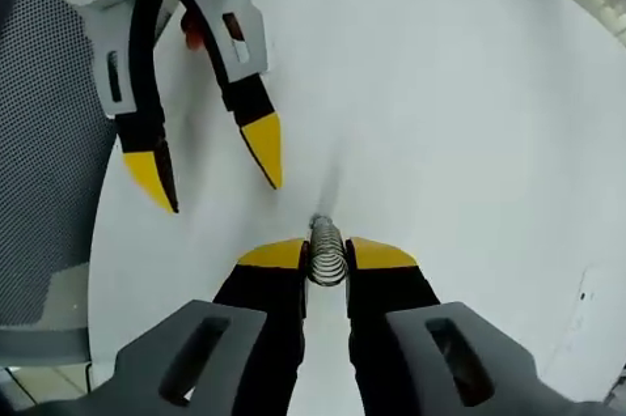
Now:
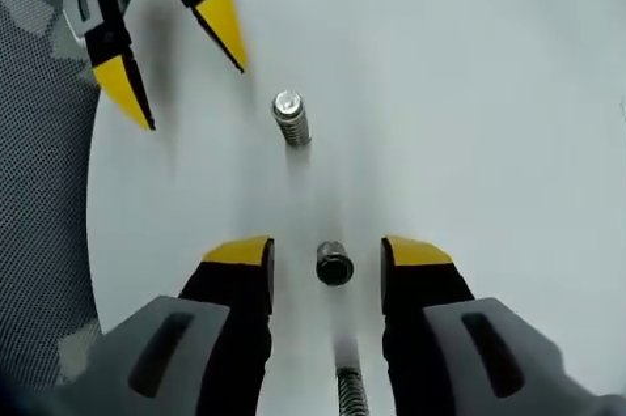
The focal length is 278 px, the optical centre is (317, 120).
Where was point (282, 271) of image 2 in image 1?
hidden
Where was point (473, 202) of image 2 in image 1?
hidden
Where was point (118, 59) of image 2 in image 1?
[149, 154]
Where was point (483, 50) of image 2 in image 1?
[484, 208]
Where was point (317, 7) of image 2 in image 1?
[354, 116]
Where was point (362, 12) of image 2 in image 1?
[393, 138]
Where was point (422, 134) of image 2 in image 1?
hidden
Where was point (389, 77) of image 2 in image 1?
[387, 216]
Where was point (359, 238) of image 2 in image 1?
[309, 327]
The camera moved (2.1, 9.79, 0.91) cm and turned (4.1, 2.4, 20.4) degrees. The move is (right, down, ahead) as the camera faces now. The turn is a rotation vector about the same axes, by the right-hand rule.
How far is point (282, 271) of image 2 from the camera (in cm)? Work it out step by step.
Same point in image 1: hidden, so can't triangulate
Depth by eye ≈ 14.9 cm
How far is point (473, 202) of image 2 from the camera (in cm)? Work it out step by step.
Same point in image 1: hidden, so can't triangulate
Depth by eye ≈ 16.0 cm
